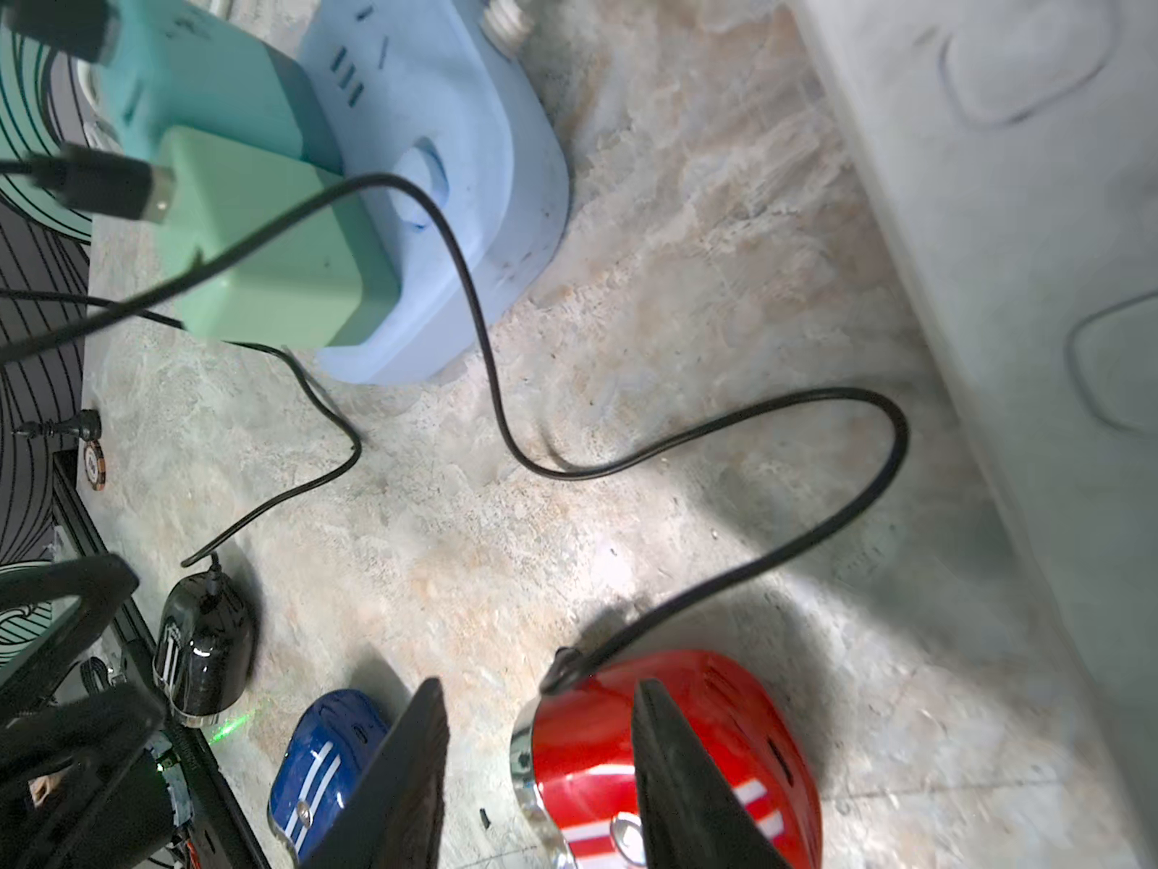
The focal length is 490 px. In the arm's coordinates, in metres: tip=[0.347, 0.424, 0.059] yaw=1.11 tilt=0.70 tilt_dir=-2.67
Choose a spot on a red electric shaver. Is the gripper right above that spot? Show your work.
Red electric shaver: at (712, 723)
Going straight down, the gripper lands at: (626, 618)
Offset right in the picture ≈ 0.028 m
Offset up in the picture ≈ -0.006 m
Picture right, in the arm's axes = (cos(yaw), sin(yaw)) = (cos(1.11), sin(1.11)) = (0.445, 0.896)
Picture up, in the arm's axes = (-sin(yaw), cos(yaw)) = (-0.896, 0.445)
Move = offset right × picture right + offset up × picture up = 0.028 × (0.445, 0.896) + (-0.006) × (-0.896, 0.445) = (0.018, 0.022) m
Goal = tip + move = (0.347, 0.424) + (0.018, 0.022) = (0.365, 0.446) m
Distance to move = √(0.018² + 0.022²) = 0.028 m
Lined up (within 0.02 m)? 0.028 ≥ 0.02, so no
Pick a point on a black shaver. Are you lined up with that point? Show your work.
Black shaver: at (206, 647)
Going straight down, the gripper lands at: (626, 618)
Offset right in the picture ≈ -0.223 m
Offset up in the picture ≈ -0.066 m
Picture right, in the arm's axes = (cos(yaw), sin(yaw)) = (cos(1.11), sin(1.11)) = (0.445, 0.896)
Picture up, in the arm's axes = (-sin(yaw), cos(yaw)) = (-0.896, 0.445)
Move = offset right × picture right + offset up × picture up = -0.223 × (0.445, 0.896) + (-0.066) × (-0.896, 0.445) = (-0.040, -0.229) m
Goal = tip + move = (0.347, 0.424) + (-0.040, -0.229) = (0.307, 0.195) m
Distance to move = √((-0.040)² + (-0.229)²) = 0.232 m
Lined up (within 0.02 m)? 0.232 ≥ 0.02, so no
